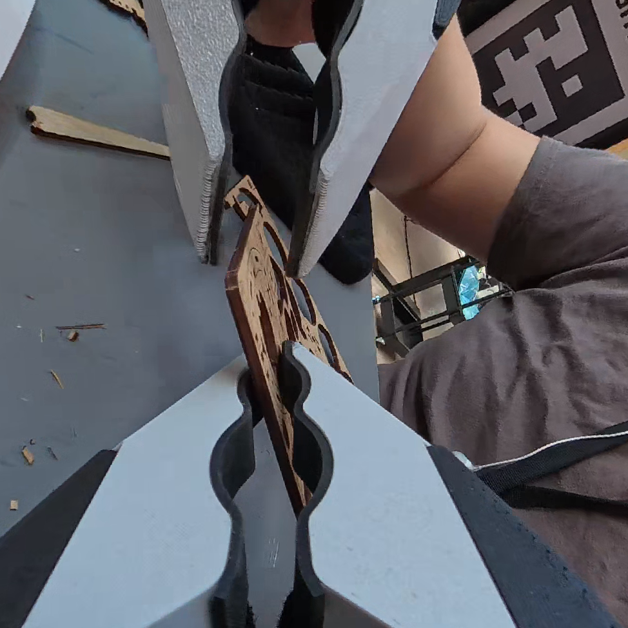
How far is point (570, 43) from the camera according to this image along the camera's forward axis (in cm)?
74.3

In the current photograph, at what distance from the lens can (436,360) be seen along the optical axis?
0.415 meters

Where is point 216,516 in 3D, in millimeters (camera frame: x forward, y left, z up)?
(76, 15, -33)

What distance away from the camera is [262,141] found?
0.280 metres

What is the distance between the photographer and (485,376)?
1.240 feet

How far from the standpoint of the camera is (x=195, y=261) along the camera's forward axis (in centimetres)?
22.4

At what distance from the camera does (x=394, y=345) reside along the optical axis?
8.209ft

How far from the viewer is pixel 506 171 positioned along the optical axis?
419mm

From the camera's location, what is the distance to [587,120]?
77.7cm

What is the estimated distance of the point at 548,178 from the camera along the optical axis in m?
0.412

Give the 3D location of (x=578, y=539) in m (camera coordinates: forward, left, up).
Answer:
(0.298, -0.155, -0.136)
